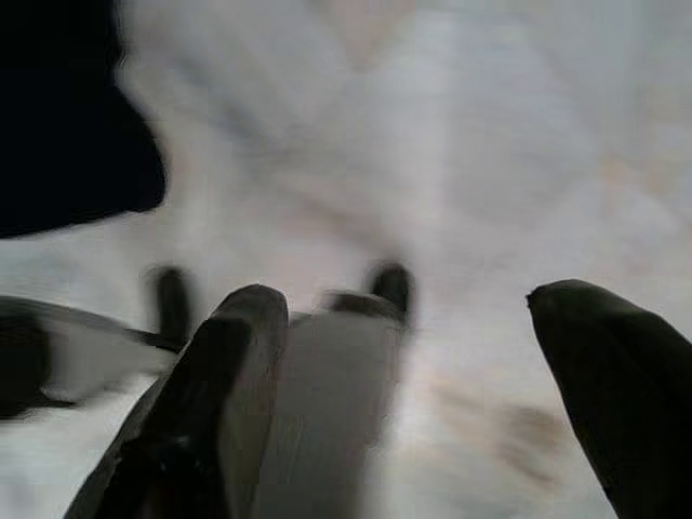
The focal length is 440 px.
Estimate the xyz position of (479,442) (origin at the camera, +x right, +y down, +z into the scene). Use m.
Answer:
(0.183, 0.262, 0.607)

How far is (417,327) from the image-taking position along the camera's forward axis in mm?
612

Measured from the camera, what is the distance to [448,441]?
2.012 ft

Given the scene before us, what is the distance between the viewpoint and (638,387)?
0.065 metres

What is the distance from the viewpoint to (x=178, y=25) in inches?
31.01

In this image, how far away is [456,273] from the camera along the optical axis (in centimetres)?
60.0

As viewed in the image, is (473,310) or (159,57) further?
(159,57)

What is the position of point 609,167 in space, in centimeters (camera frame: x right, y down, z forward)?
(34.1, -11.5, 56.7)

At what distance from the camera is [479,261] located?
0.595 m

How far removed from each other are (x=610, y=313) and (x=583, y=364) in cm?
1.1

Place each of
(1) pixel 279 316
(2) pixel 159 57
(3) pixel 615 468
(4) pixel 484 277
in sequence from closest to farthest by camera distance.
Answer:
(3) pixel 615 468 < (1) pixel 279 316 < (4) pixel 484 277 < (2) pixel 159 57

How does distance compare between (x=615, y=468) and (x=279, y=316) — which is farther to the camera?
(x=279, y=316)

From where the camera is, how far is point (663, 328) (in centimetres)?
7.0

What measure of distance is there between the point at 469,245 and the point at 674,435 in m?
0.550

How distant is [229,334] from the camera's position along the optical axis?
0.071m

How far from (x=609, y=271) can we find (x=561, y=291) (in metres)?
0.567

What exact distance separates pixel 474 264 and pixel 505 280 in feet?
0.154

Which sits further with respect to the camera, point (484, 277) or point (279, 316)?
point (484, 277)

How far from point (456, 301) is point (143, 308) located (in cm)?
50.2

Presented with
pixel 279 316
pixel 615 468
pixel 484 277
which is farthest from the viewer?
pixel 484 277

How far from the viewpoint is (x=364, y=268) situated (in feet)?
2.031

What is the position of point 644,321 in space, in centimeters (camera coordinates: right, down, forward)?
(4.9, 1.1, 7.2)

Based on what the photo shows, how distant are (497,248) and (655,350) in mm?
549
